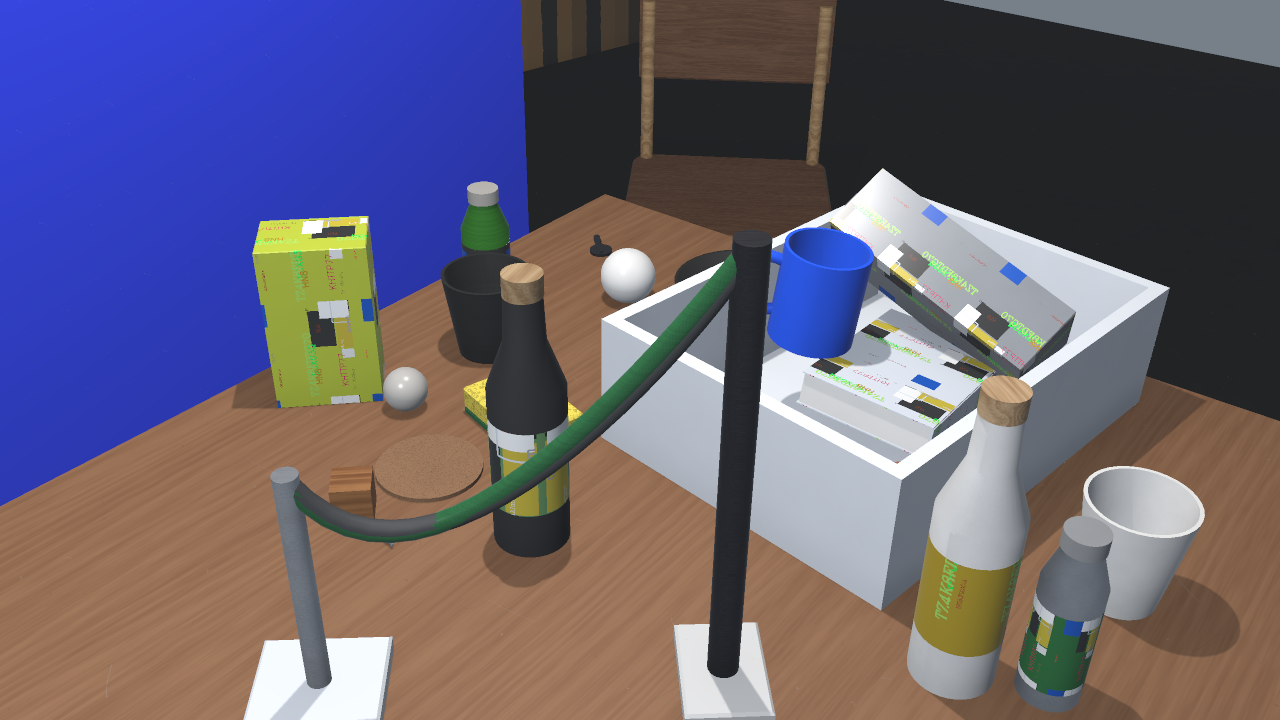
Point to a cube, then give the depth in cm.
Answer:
(353, 490), 97.1 cm

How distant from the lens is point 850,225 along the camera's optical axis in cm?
110.1

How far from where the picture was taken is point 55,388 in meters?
1.164

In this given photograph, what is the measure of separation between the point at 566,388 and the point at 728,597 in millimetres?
203

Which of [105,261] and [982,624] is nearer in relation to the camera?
[982,624]

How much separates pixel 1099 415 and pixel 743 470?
486mm

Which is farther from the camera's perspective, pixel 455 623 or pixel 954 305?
pixel 954 305

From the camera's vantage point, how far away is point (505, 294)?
85.7 cm

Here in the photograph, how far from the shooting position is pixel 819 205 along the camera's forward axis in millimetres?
2657

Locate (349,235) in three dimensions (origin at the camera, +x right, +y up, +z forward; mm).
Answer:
(-250, 107, 1070)

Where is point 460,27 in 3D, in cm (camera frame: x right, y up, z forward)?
(-20.6, 38.2, 143.0)

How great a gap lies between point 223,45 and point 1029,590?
87.2cm

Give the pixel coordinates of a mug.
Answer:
(818,293)

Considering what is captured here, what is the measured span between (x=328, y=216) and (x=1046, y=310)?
2.506ft

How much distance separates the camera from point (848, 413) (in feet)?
3.328

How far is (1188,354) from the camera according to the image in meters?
3.046

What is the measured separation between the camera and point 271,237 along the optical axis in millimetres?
1065

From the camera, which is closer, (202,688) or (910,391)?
(202,688)

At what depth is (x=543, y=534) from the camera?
94.7cm
